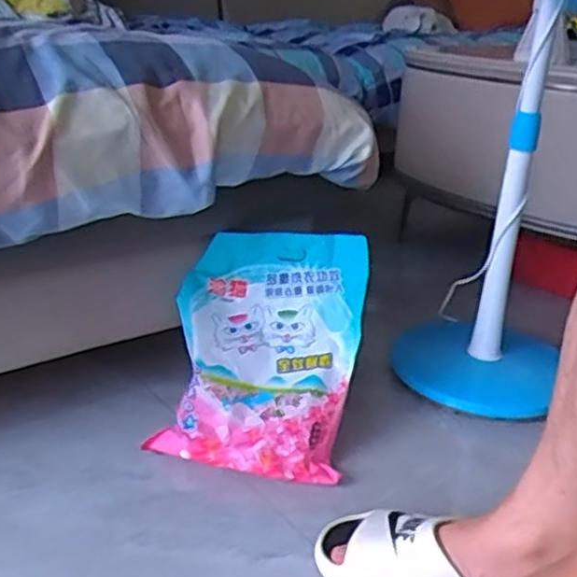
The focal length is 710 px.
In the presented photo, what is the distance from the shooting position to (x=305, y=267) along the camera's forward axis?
3.227ft

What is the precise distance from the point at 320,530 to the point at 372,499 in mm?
93

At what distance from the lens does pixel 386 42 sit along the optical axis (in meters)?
2.408

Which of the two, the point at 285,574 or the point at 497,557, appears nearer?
the point at 497,557

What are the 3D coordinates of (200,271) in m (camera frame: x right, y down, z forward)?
(-0.126, -0.025, 1.011)

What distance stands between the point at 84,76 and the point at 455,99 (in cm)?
94.2

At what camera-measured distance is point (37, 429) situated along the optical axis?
999mm

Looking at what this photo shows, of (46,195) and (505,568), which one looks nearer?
(505,568)

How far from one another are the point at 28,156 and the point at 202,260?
1.127 feet

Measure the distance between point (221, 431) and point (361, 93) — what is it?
1588 millimetres

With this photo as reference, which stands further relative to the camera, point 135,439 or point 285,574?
point 135,439

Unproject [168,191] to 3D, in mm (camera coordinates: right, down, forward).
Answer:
(-142, -115, 838)

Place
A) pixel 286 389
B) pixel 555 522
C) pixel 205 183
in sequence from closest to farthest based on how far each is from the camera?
pixel 555 522 → pixel 205 183 → pixel 286 389

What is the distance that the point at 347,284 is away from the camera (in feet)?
3.156

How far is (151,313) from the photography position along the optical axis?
39.47 inches

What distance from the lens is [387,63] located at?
7.612ft

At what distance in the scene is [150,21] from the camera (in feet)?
7.681

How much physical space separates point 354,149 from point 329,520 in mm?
513

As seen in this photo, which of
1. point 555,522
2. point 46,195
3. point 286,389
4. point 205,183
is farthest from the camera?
point 286,389

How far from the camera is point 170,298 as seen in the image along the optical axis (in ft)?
3.307

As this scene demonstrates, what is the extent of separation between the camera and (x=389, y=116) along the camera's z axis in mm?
2327

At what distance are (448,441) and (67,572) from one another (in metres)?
0.538

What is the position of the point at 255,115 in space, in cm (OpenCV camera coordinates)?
(-4.3, -22.6, 92.3)
